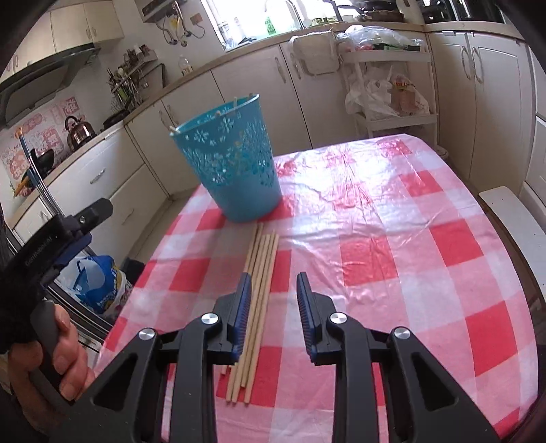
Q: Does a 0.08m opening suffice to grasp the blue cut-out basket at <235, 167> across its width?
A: No
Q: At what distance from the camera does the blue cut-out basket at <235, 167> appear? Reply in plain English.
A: From the viewpoint of this photo, the blue cut-out basket at <235, 167> is 9.5in away.
